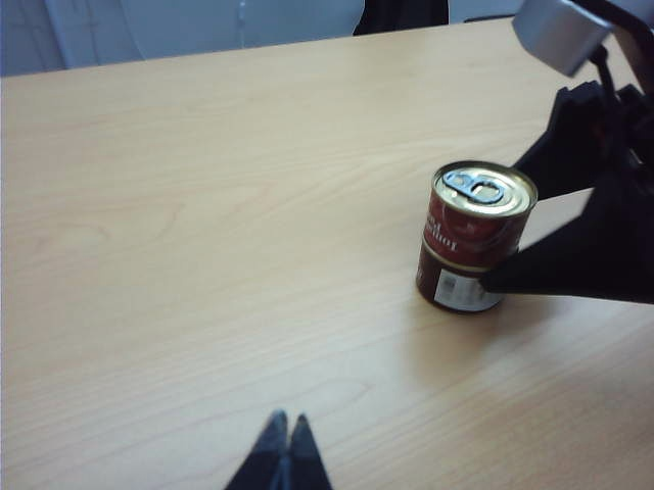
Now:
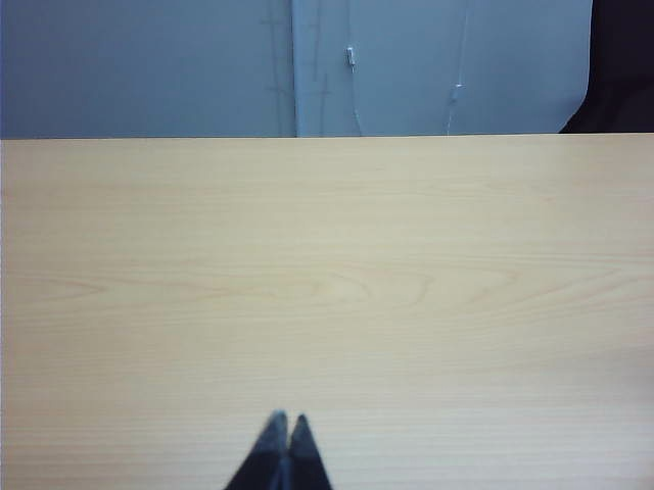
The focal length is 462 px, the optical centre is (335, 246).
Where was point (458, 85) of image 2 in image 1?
[243, 4]
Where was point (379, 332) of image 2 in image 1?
[117, 275]
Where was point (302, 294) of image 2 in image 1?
[22, 254]
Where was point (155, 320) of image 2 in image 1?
out of view
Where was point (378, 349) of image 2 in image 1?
[114, 294]
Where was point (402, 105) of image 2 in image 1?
[187, 30]
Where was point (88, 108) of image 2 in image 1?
out of view
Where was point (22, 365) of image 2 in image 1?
out of view
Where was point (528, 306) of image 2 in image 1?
[279, 213]
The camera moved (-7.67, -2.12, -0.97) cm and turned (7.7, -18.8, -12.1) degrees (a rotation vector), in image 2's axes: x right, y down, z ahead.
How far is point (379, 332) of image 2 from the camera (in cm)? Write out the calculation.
Same point in image 1: (117, 275)
Lens distortion: small
Corrected for the turn = (117, 275) rotated by (-7.7, 18.8, 12.1) degrees = (273, 305)
Shift in x = 273 - 379 = -106 px
Pixels from centre = 273 - 335 = -62 px
Depth = (focal length * move right - pixels from centre * move ahead) / shift = (462 * (-7.67) - (-62) * (-0.97)) / (-106) = (-3543.54 - 60.14) / (-106) = -3603.68 / (-106) = 34.0 cm
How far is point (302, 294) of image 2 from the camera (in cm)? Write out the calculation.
Same point in image 1: (22, 254)
Lens distortion: small
Corrected for the turn = (22, 254) rotated by (-7.7, 18.8, 12.1) degrees = (206, 269)
Shift in x = 206 - 302 = -96 px
Pixels from centre = 206 - 335 = -129 px
Depth = (focal length * move right - pixels from centre * move ahead) / shift = (462 * (-7.67) - (-129) * (-0.97)) / (-96) = (-3543.54 - 125.13) / (-96) = -3668.67 / (-96) = 38.2 cm
